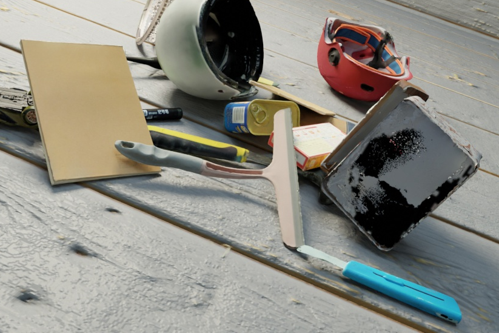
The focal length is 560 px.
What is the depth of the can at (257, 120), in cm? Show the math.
Edge pixels: (223, 117), (299, 117)
Actual span ≈ 12.6 cm
Span in pixels = 299 - 223 = 76 px
Distance from the camera = focal length × actual span / span in pixels = 560 × 12.6 / 76 = 92.8 cm
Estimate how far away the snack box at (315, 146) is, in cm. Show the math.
Edge pixels: (292, 135), (346, 135)
Actual span ≈ 8.4 cm
Span in pixels = 346 - 292 = 54 px
Distance from the camera = focal length × actual span / span in pixels = 560 × 8.4 / 54 = 87.1 cm
